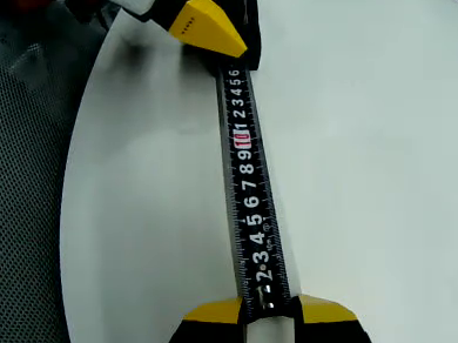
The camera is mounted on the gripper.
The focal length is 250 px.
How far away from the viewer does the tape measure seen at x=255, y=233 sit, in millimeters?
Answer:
125
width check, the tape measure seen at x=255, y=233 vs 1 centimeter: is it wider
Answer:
yes
